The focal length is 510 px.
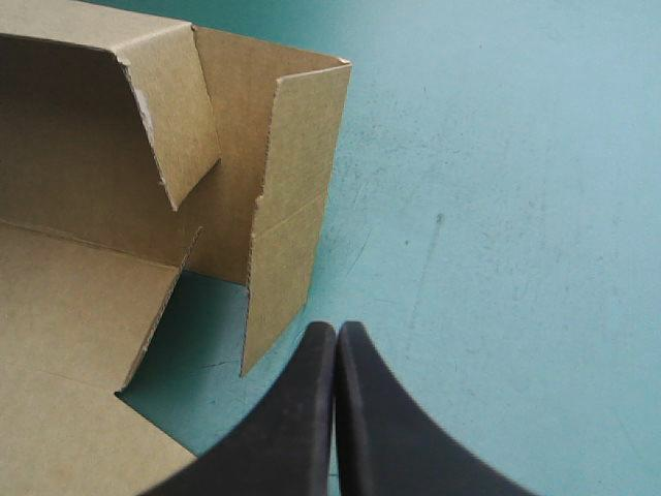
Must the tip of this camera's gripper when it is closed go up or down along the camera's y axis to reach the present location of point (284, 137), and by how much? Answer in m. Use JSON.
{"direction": "up", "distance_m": 0.072}

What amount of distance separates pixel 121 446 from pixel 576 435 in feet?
0.99

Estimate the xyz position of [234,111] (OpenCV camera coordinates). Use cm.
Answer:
(-5.8, -7.0, 31.5)

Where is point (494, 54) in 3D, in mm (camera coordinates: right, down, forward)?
(170, -175, 530)

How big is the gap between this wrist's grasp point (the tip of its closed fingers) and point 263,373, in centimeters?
25.5

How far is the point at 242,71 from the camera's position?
0.30m

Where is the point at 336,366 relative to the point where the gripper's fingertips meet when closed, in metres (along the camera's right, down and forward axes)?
(0.000, -0.004, -0.023)

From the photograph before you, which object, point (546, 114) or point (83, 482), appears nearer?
point (83, 482)

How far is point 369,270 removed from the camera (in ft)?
1.33

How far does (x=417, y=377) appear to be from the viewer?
1.201ft

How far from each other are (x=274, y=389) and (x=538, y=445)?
32.4 centimetres

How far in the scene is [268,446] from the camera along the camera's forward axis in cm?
7.0

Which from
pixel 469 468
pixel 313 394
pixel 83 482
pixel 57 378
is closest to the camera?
pixel 469 468

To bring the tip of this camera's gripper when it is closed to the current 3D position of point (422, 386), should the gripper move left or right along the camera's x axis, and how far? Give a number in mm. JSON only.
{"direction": "right", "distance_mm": 65}

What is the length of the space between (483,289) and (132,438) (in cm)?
27.2

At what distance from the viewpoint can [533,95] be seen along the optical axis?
0.50m

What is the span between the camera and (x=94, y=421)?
33.8 centimetres

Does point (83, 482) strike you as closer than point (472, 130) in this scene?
Yes

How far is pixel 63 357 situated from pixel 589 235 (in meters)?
0.42

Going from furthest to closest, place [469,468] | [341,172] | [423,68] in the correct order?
[423,68] > [341,172] > [469,468]

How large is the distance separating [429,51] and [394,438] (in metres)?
0.51

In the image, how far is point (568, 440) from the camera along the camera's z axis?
35.0cm

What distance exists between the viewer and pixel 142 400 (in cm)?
34.9

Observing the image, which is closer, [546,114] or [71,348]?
[71,348]

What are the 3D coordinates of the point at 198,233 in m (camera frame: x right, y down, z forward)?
(-0.095, 0.007, 0.374)

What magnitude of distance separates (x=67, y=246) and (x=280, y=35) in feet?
0.96

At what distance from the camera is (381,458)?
68 mm
